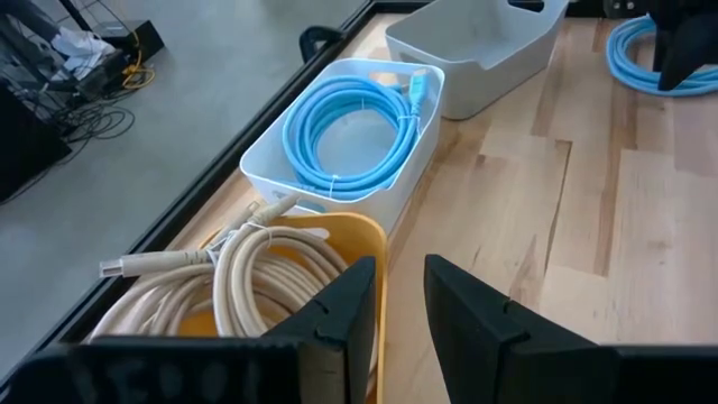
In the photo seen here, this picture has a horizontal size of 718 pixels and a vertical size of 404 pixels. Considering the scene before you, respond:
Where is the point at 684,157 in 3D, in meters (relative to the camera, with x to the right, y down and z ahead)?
(0.304, -0.045, 0.339)

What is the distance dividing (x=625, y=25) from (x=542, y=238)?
0.336 metres

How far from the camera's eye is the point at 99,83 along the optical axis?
8.494 ft

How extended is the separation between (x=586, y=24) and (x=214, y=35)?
304.9 cm

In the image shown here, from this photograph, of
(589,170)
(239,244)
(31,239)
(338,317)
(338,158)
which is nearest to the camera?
(338,317)

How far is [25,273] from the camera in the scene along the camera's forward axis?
162.2 centimetres

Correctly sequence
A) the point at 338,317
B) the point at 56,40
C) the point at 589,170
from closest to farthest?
1. the point at 338,317
2. the point at 589,170
3. the point at 56,40

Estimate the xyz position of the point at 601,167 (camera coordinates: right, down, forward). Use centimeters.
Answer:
(23.4, -3.7, 35.1)

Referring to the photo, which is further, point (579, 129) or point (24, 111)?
point (24, 111)

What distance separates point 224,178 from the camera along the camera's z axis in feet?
1.460

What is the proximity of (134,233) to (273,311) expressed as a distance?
1716mm

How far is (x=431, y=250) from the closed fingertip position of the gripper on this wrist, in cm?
22.7

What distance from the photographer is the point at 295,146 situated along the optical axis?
363 mm

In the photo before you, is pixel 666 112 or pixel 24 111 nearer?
pixel 666 112

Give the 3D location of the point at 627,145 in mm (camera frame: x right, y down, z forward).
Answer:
(267, -60, 362)

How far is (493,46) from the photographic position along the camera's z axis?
1.695 ft

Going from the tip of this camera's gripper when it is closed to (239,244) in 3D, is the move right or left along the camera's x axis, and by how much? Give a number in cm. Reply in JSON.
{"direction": "left", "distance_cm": 8.6}

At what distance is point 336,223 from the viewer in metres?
0.277

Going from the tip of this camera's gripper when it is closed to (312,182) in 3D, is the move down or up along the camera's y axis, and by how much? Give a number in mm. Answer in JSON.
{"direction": "up", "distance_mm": 41}

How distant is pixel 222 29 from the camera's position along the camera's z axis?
2.956 m

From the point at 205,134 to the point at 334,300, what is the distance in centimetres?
219.9

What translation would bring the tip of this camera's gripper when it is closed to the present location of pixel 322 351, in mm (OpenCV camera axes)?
(-15, 1, -60)

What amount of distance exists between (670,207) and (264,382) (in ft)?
1.279

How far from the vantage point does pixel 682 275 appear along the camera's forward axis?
0.273m

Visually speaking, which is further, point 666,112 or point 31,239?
point 31,239

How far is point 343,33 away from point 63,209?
199.8cm

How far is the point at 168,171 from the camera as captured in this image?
189.9 centimetres
